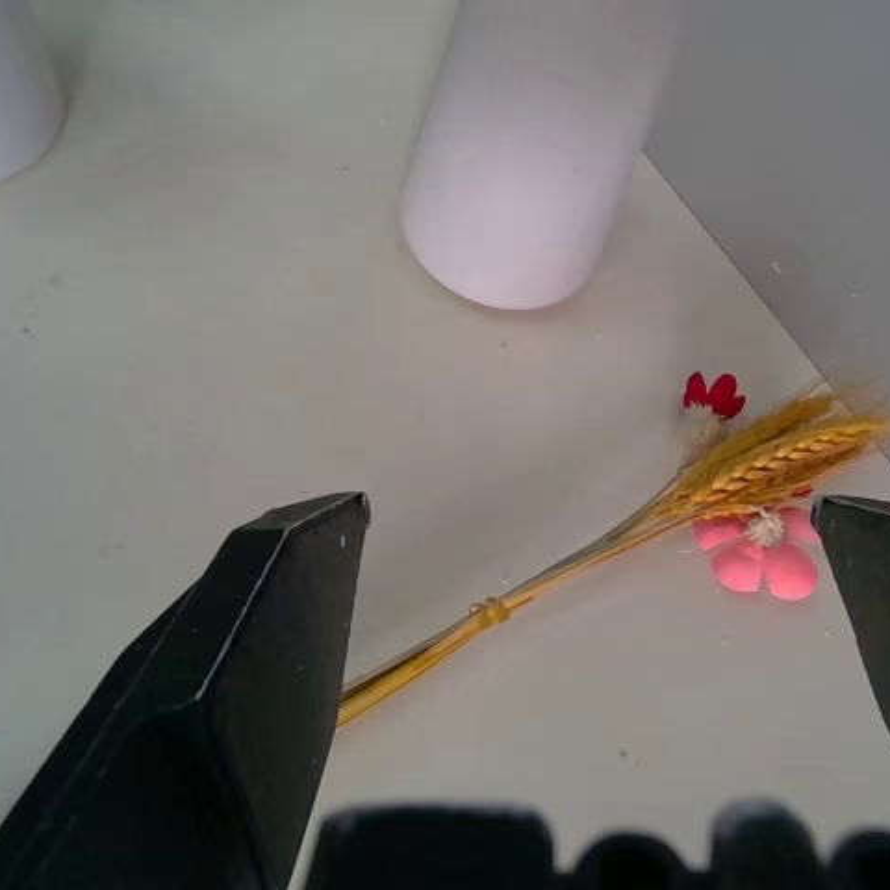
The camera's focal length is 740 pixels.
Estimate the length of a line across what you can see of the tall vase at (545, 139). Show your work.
Real span ≈ 6.6 cm
Endpoints: (431, 105), (631, 166)
Span in the image = √((631 - 431)² + (166 - 105)²) = 209 px
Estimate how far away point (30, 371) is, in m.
0.222
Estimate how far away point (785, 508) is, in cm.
26.9
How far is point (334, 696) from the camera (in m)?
0.088
